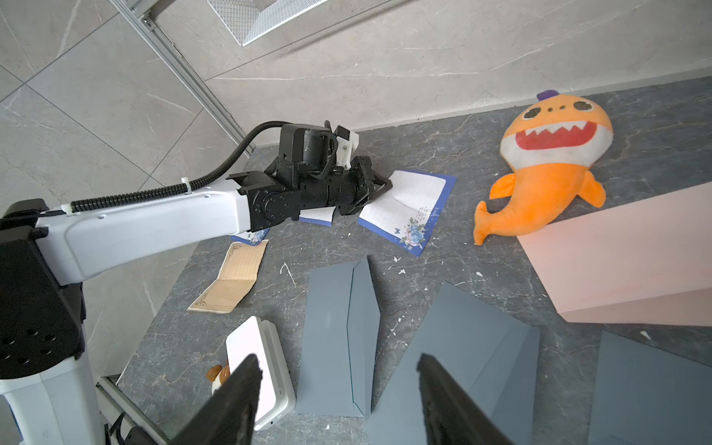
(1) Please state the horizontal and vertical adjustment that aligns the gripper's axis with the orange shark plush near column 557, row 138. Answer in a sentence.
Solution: To line the gripper up with the orange shark plush near column 557, row 138 in its own frame, it should move 27.7 centimeters right and 3.6 centimeters up.
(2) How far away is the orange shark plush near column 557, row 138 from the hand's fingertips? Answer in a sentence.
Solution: The separation between the fingertips and the orange shark plush near column 557, row 138 measures 39.3 centimeters.
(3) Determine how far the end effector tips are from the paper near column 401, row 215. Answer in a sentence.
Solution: The gap between the jaw tips and the paper near column 401, row 215 is about 39.5 centimeters.
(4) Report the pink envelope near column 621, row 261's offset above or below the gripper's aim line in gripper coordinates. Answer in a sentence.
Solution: For the arm to point straight at the pink envelope near column 621, row 261, its up/down shift in the gripper's own frame is 8.6 centimeters down.
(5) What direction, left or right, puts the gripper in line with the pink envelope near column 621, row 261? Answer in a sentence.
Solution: Aligning the TCP with the pink envelope near column 621, row 261 requires a shift to the right.
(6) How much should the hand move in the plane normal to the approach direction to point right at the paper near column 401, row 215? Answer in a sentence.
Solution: In gripper coordinates, pointing the fingers straight at the paper near column 401, row 215 calls for a shift of 10.7 centimeters right and 11.0 centimeters down.
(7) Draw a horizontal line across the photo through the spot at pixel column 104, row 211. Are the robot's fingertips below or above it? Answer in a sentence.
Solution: In the photo, the robot's fingertips are below the spot at pixel column 104, row 211.
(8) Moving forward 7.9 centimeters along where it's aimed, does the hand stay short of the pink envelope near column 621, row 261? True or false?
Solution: True.
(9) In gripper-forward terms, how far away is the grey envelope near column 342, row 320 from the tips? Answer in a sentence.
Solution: The along-axis distance from the fingertips to the grey envelope near column 342, row 320 works out to 24.0 centimeters.
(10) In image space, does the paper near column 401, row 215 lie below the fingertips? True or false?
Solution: False.
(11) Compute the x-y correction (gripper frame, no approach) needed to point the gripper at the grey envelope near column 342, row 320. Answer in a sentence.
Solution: To center the grey envelope near column 342, row 320 on the tool axis, the gripper moves 0.4 centimeters left and 23.2 centimeters down.
